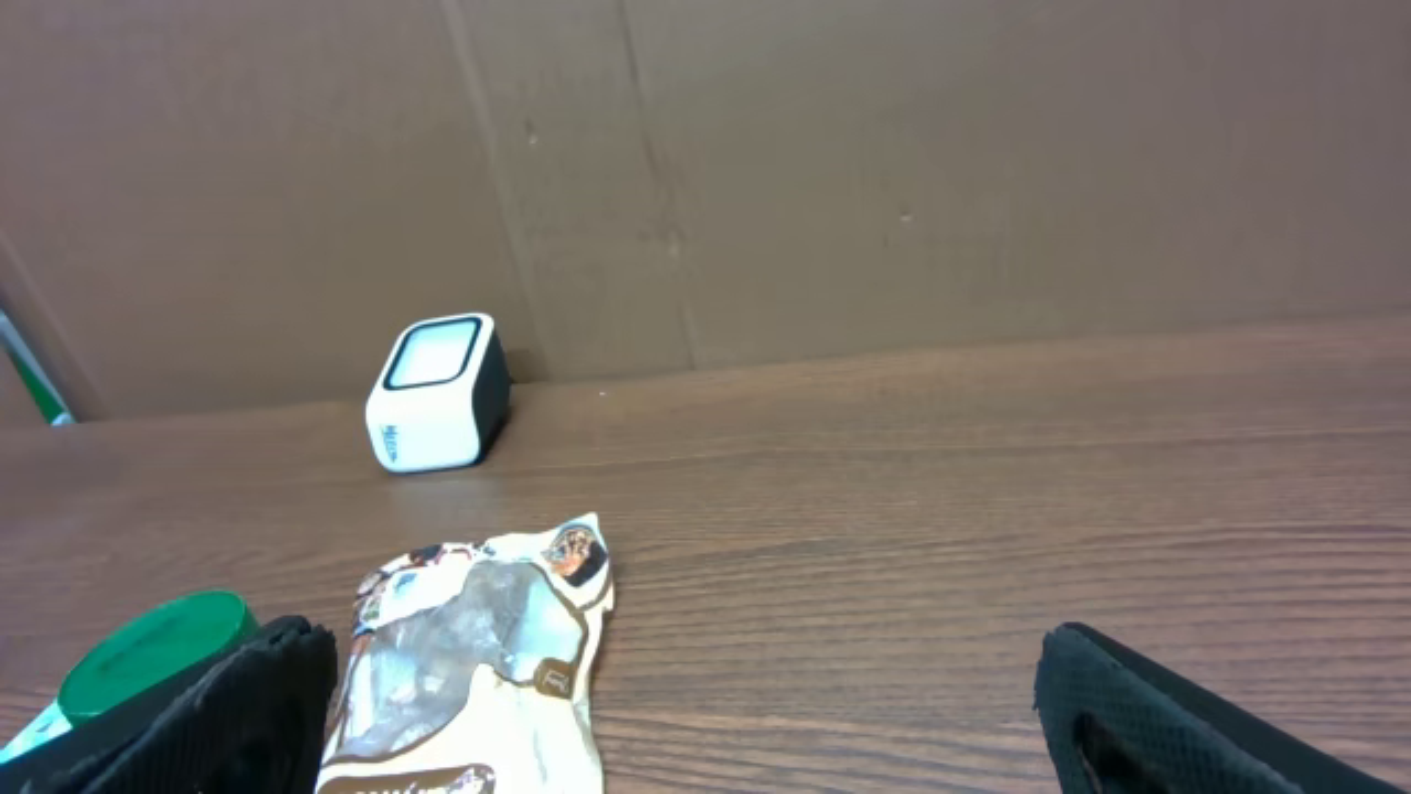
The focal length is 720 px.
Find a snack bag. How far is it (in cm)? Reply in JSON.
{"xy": [477, 625], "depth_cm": 34.8}
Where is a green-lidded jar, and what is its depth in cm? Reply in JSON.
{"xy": [199, 625], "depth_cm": 29.4}
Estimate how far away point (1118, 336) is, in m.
0.563
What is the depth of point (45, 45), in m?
0.669
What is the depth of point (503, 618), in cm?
35.0
